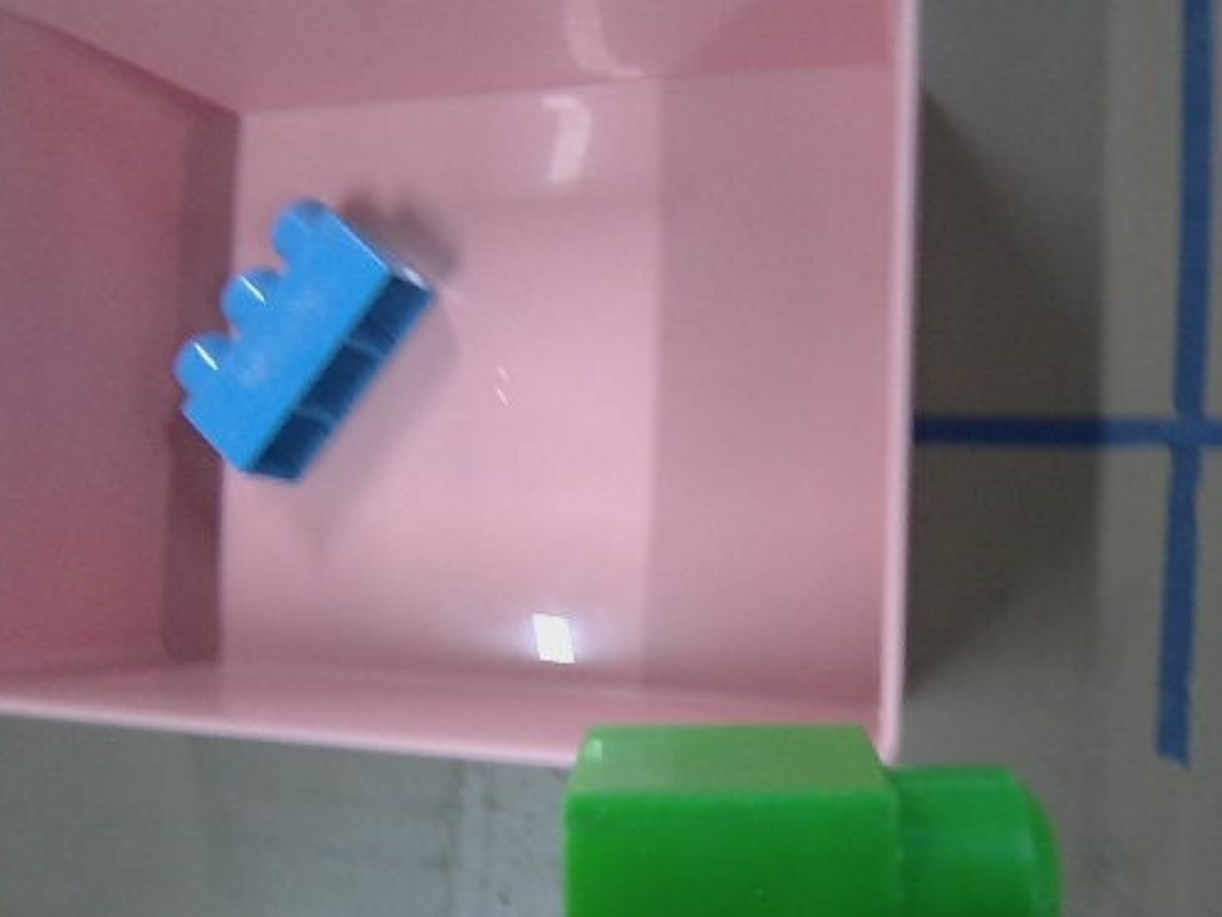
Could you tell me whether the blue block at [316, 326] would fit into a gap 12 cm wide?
yep
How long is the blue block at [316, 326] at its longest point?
9.5 cm
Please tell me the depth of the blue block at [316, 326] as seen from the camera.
41.6 cm
